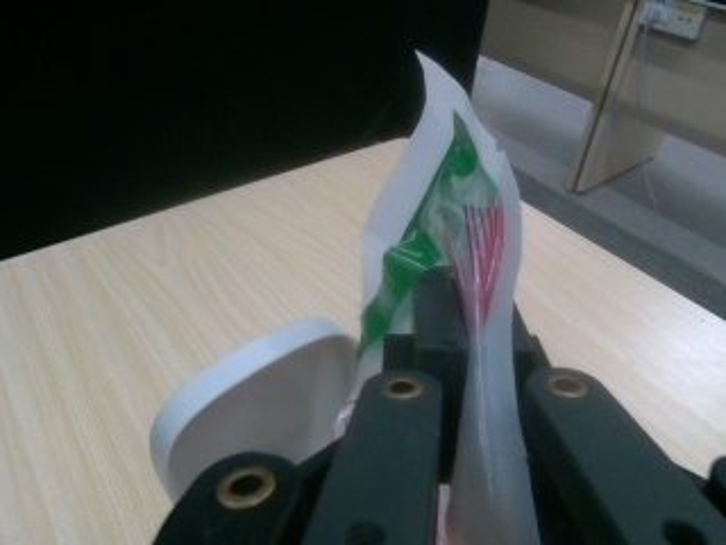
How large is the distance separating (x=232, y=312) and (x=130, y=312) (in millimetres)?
80

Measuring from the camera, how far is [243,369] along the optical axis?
0.15m

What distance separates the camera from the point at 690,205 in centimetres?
172.8

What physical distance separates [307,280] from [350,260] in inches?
1.83

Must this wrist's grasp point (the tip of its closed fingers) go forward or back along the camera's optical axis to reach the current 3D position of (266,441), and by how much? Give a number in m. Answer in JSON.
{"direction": "forward", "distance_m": 0.063}

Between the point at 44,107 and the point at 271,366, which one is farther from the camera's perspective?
the point at 44,107

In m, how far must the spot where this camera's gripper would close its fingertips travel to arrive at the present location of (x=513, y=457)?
0.05

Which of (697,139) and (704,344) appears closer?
(704,344)

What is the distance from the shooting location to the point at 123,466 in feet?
1.02

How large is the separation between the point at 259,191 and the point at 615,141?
1548 mm

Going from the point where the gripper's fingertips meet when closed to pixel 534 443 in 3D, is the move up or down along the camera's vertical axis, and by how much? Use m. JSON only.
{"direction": "down", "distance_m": 0.017}

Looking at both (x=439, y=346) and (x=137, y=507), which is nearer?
(x=439, y=346)

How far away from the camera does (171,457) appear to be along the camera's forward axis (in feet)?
0.46

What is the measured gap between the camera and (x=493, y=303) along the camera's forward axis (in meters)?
0.09

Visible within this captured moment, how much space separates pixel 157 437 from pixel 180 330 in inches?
10.59

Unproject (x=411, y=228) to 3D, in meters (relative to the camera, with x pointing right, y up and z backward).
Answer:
(0.013, 0.011, -0.125)

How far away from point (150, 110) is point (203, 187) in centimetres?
17.2

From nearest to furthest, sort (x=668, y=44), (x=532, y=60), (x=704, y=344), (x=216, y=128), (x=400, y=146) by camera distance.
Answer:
(x=704, y=344) → (x=400, y=146) → (x=216, y=128) → (x=668, y=44) → (x=532, y=60)

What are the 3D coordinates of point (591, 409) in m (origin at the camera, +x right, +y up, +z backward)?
(0.031, -0.018, -0.063)

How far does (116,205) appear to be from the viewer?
32.56 inches

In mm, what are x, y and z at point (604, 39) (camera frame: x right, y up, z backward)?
(737, 710, -1436)

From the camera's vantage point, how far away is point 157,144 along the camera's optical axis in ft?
2.68

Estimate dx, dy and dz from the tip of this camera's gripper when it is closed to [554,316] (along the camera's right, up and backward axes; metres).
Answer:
(0.148, -0.032, -0.304)

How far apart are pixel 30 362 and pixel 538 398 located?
0.41 m

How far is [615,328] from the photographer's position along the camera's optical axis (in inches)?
15.93

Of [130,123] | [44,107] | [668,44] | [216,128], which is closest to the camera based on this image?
[44,107]

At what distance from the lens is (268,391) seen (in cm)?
15.7
